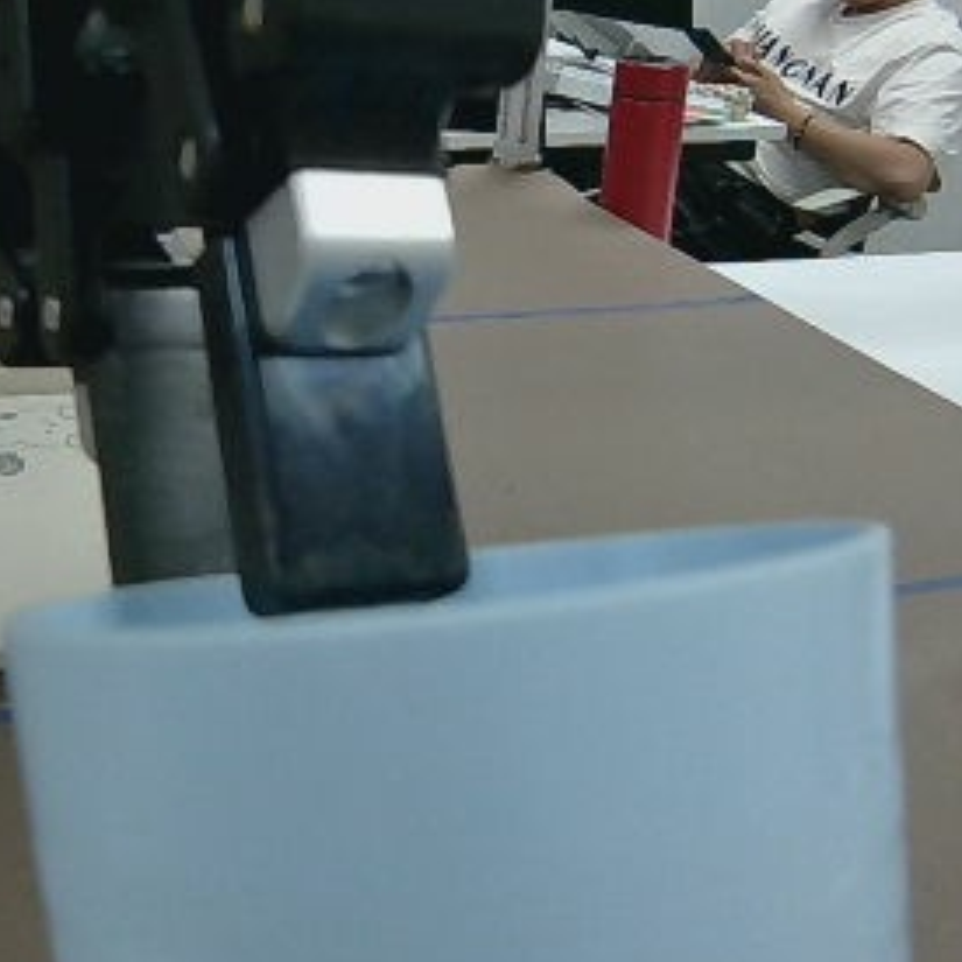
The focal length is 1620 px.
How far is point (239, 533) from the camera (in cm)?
15.9
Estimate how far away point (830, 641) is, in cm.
13.3
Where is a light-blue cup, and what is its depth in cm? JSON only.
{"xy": [512, 872], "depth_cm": 12.2}
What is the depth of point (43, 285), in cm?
22.9
